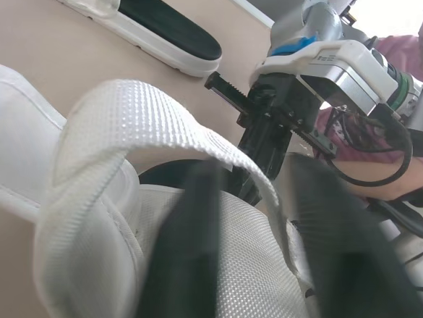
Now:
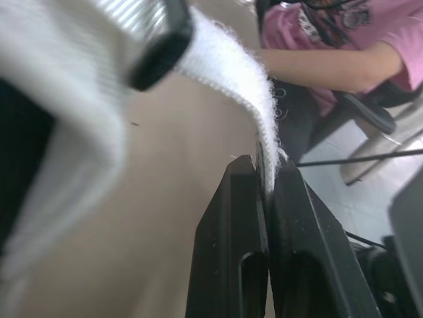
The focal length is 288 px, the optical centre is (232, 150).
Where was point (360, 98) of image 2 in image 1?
[392, 204]
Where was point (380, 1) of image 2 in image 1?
hidden
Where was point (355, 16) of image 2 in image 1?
[385, 127]
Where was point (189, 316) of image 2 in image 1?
on the gripper
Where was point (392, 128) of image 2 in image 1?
out of view
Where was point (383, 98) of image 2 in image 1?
[414, 199]
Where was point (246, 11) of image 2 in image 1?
hidden
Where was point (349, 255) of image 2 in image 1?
on the gripper
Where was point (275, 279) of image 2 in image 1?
on the gripper
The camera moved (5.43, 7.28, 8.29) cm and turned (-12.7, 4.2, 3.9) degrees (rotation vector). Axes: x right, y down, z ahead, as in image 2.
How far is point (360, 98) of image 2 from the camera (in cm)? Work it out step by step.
In image 1: (392, 204)
Lens distortion: small
Without the rotation = (392, 204) rotated by (12.7, -4.2, -3.9) degrees = (365, 129)
Shift in y = 129 - 98 = 31 px
Pixels from centre = 129 - 150 = -21 px
Depth = (focal length * move down - pixels from centre * move ahead) / shift = (288 * 7.28 - (-21) * 8.29) / 31 = (2096.64 - (-174.09)) / 31 = 2270.73 / 31 = 73.2 cm
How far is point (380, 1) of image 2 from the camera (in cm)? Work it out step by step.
In image 1: hidden, so can't triangulate
Estimated depth ≈ 73.5 cm
